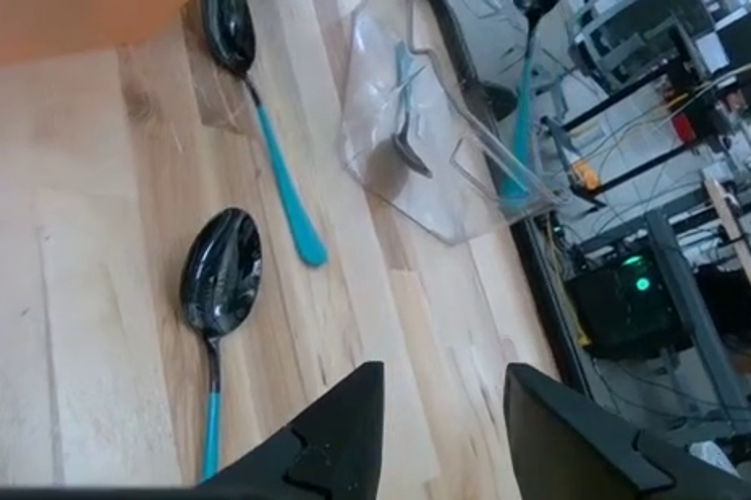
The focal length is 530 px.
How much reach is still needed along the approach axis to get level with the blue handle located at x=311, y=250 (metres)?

Still 0.230 m.

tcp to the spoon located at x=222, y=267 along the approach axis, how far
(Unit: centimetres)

About 14.8 cm along the axis.

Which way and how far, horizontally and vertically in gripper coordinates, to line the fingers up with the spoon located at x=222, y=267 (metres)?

Go 0.096 m left and 0.022 m down.

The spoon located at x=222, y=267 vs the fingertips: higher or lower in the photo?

The spoon located at x=222, y=267 is higher in the photo.

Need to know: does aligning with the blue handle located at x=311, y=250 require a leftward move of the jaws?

yes

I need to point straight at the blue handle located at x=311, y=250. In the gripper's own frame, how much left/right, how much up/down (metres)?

Shift 0.066 m left and 0.036 m down.

